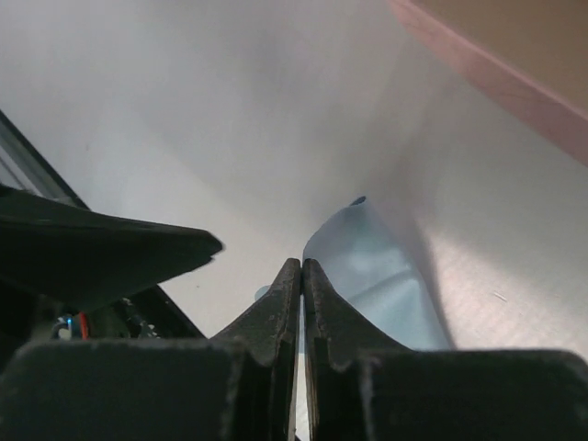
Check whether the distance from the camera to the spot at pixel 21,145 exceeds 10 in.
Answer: yep
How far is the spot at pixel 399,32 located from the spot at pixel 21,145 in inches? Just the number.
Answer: 14.8
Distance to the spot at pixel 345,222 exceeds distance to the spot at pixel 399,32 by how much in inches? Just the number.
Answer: 1.2
